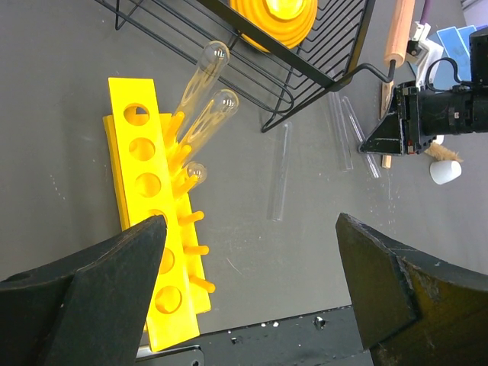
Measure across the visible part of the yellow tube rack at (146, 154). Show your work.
True span ≈ 22.4 cm
Edges: (132, 78), (187, 339)
Apparent span = √((187 − 132)² + (339 − 78)²) = 267 px
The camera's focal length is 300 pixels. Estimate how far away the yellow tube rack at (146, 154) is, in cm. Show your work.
Distance = focal length × true span ÷ apparent span = 300 × 22.4 ÷ 267 = 25.2 cm
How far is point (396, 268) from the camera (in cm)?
8.7
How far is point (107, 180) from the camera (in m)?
0.32
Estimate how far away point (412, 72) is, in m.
0.62
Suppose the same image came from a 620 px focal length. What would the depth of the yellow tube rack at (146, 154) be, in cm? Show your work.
Distance = focal length × true span ÷ apparent span = 620 × 22.4 ÷ 267 = 52.0 cm
